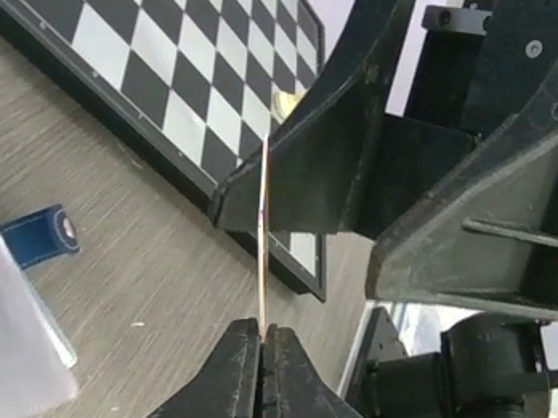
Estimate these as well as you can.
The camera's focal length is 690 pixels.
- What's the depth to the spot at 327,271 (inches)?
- I'd say 23.1 inches.
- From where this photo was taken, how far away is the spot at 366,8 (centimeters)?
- 26.8 centimeters or so.
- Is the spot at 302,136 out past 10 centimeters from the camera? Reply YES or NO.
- YES
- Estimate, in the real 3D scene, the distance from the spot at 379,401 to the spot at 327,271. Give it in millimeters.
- It comes to 115 millimeters.
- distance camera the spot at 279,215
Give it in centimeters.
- I'd say 24.2 centimeters.
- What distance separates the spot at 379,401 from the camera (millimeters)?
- I'd estimate 550 millimeters.
